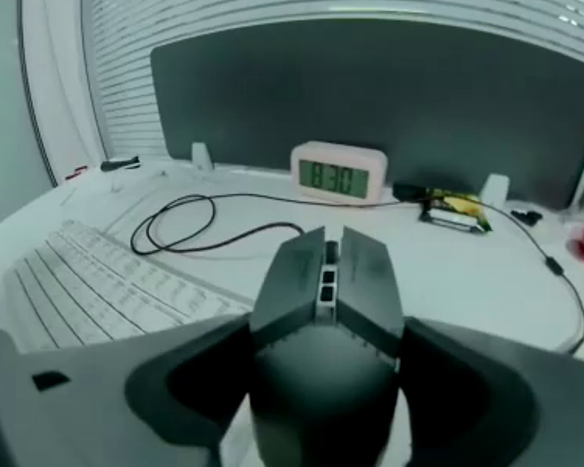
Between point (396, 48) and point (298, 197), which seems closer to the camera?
point (396, 48)

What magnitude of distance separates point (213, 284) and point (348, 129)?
0.273m

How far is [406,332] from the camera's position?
0.094 meters

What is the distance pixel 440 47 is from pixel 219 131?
381 mm

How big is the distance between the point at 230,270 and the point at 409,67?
33.0 centimetres

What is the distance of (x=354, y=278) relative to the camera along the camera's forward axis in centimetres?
10.9

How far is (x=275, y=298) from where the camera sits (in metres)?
0.106

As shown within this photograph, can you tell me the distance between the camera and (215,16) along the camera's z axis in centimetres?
32.6

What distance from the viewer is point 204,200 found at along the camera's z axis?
0.364m

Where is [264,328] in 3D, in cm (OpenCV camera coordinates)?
(-1.2, 3.9, 9.7)

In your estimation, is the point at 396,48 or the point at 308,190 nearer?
the point at 396,48

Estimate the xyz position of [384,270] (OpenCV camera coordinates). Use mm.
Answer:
(46, 20, 112)

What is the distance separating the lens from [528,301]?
0.527 feet

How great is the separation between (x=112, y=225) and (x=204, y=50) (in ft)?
1.046

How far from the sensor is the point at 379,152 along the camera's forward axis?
0.298 meters

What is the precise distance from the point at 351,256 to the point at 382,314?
3.4cm

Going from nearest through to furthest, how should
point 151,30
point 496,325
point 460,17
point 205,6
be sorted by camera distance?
1. point 496,325
2. point 460,17
3. point 205,6
4. point 151,30

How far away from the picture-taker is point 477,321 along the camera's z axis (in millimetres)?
163

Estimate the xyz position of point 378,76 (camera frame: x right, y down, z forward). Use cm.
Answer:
(11.1, -20.9, 25.5)

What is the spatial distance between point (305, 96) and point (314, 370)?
0.340 metres

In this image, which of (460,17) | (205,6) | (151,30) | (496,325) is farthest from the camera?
(151,30)

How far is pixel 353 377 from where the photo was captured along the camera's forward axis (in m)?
0.087

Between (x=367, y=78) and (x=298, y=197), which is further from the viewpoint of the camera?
(x=298, y=197)
